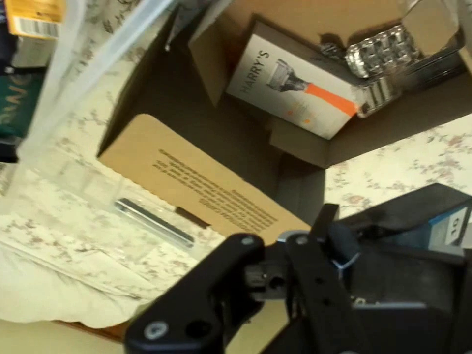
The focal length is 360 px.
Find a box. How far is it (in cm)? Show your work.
Position in the image: (287, 79)
Edges: (241, 56), (356, 111)
Size in the image = sqrt((356 - 241)^2 + (111 - 56)^2) = 127 px
True size: about 18.7 cm
Depth = focal length * true size / size in the image = 360 * 18.7 / 127 = 53.0 cm
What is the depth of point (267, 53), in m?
0.493
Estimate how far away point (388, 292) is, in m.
0.116
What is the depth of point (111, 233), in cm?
112.6
